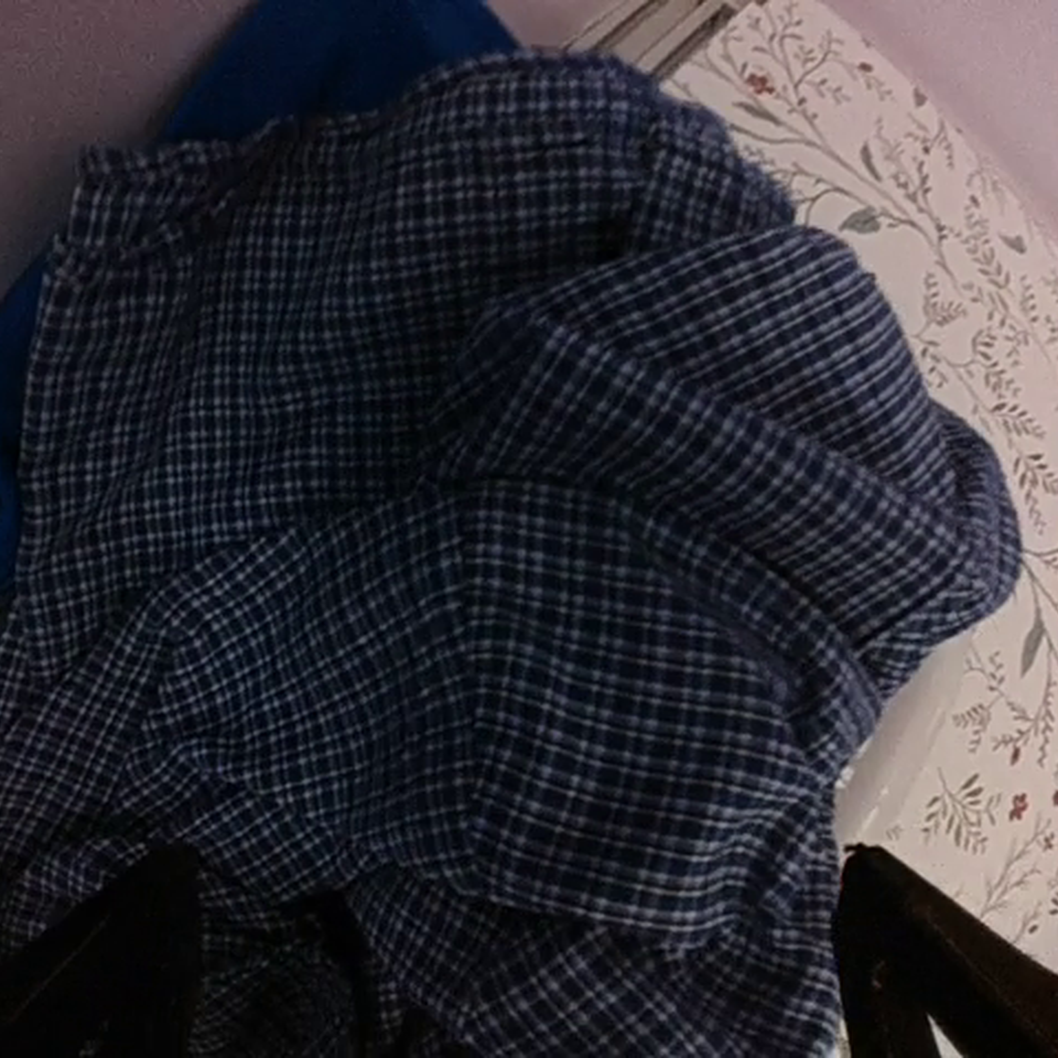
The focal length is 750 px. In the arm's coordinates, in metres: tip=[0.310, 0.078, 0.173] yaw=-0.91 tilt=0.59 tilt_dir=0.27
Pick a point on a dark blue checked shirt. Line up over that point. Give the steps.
Dark blue checked shirt: pixel (479, 574)
Going straight down, the gripper lands at: (448, 789)
Gap right in the image ≈ 0.007 m
Gap up in the image ≈ 0.046 m
Image right, in the arm's axes = (cos(yaw), sin(yaw)) = (cos(-0.91), sin(-0.91)) = (0.614, -0.790)
Image up, in the arm's axes = (-sin(yaw), cos(yaw)) = (0.790, 0.614)
Move = gap right × image right + gap up × image up = 0.007 × (0.614, -0.790) + 0.046 × (0.790, 0.614) = (0.041, 0.023) m
Target = tip + move = (0.310, 0.078) + (0.041, 0.023) = (0.351, 0.101) m
Length of the move = √(0.041² + 0.023²) = 0.047 m
Lined up already (within 0.02 m)? 0.047 ≥ 0.02, so no
